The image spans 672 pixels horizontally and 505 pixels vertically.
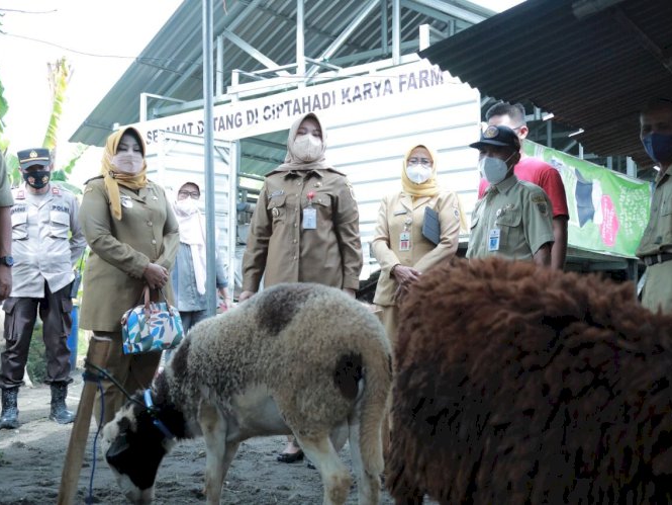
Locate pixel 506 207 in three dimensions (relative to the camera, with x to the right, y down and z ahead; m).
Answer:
(1.05, -0.27, 4.67)

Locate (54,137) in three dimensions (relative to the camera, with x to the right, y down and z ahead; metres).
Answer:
(-6.09, -2.49, 16.48)

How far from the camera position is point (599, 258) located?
11975 mm

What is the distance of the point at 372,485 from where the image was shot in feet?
11.9

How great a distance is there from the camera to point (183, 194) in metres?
9.86

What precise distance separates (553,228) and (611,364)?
2.57m

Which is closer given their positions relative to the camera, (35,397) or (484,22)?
(484,22)

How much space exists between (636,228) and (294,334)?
388 inches

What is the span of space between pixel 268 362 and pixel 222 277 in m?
5.51

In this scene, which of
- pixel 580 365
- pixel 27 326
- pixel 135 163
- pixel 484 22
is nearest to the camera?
pixel 580 365

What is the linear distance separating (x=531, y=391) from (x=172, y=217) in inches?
168

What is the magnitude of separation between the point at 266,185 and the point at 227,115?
8.33 m

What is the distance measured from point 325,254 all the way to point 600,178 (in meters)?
7.16

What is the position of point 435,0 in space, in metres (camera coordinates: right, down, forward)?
(1.74, -4.42, 13.33)

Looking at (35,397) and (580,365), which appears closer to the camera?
(580,365)

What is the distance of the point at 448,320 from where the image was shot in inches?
105

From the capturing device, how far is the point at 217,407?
408 centimetres

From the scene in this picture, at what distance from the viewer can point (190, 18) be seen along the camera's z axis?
48.9 feet

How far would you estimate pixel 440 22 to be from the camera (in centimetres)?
1440

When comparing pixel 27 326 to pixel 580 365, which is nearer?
pixel 580 365

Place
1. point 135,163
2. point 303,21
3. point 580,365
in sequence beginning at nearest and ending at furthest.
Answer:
point 580,365 → point 135,163 → point 303,21

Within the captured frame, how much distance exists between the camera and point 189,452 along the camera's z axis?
597 centimetres

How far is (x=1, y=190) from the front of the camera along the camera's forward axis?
5105mm
